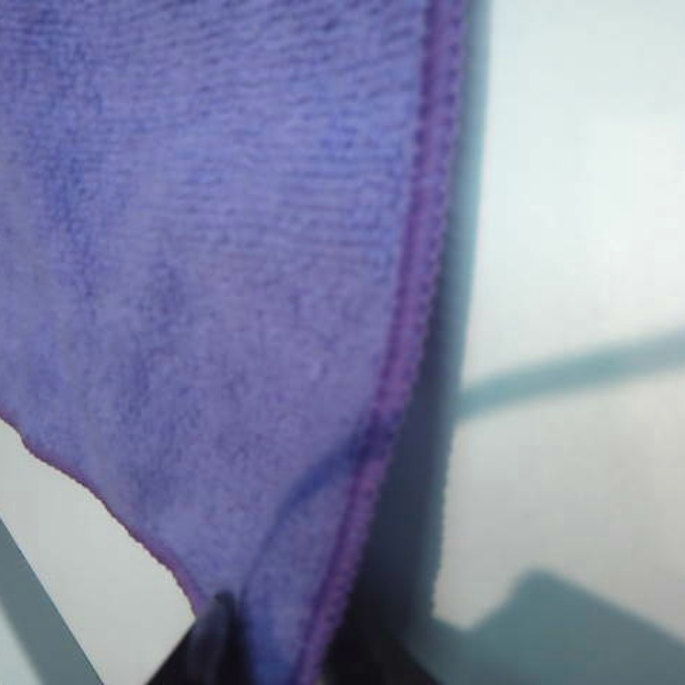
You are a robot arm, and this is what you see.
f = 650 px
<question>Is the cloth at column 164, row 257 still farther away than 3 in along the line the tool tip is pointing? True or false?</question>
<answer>False.</answer>
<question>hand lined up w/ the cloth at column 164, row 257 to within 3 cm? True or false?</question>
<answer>False.</answer>
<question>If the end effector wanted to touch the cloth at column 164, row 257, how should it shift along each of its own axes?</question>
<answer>1.0 in to the left, 1.3 in up, 1.8 in forward.</answer>
